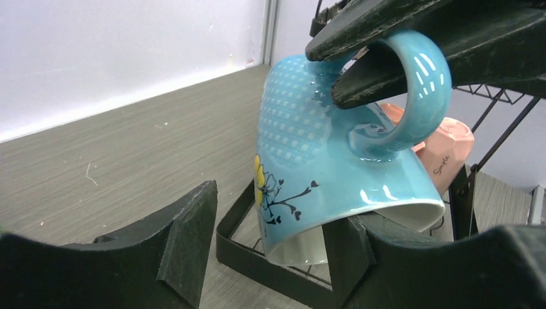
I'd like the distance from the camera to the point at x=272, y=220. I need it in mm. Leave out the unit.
116
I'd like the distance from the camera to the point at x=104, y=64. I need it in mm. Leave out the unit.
536
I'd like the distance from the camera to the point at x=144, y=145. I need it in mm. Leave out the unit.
492
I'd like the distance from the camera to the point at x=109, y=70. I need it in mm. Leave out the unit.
549
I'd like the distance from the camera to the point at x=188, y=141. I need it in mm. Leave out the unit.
516
